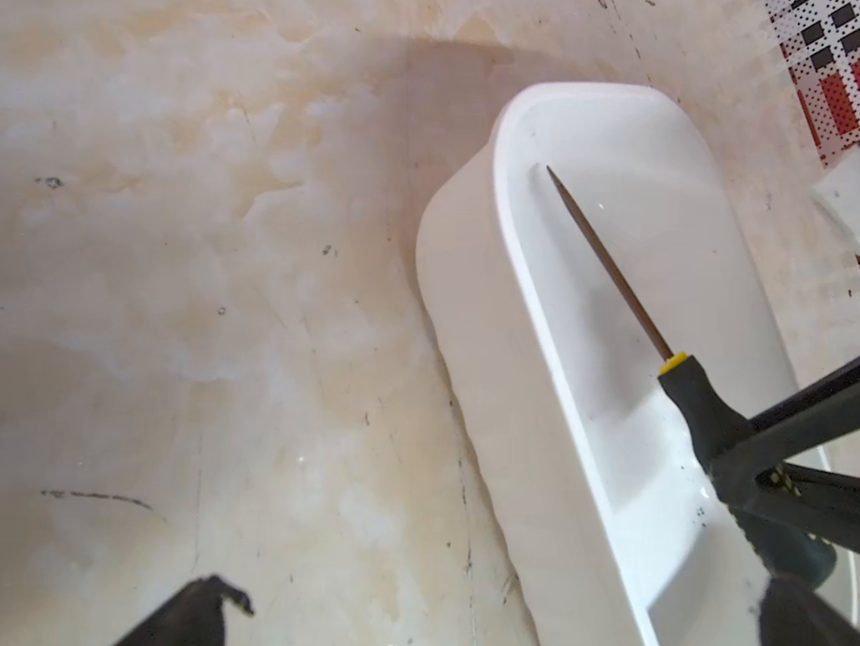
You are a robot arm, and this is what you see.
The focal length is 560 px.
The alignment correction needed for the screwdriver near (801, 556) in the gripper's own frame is 12.1 centimetres to the right and 9.2 centimetres down.
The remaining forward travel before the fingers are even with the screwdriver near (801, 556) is 8.5 centimetres.
